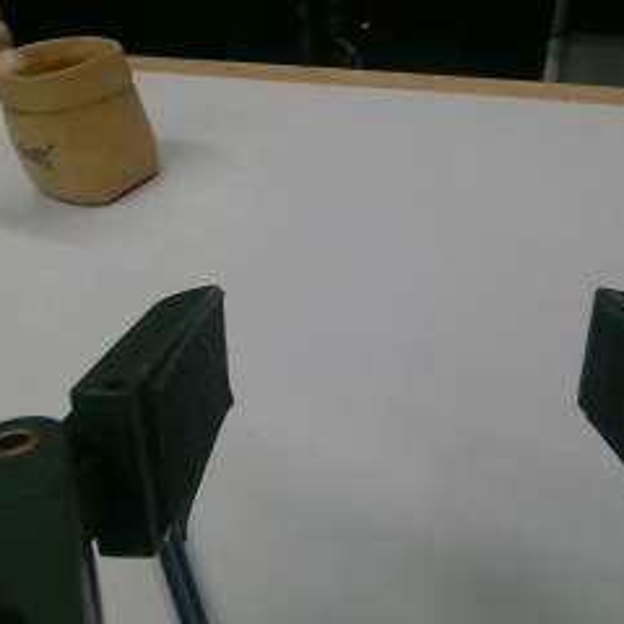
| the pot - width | 3 in |
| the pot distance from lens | 12 in |
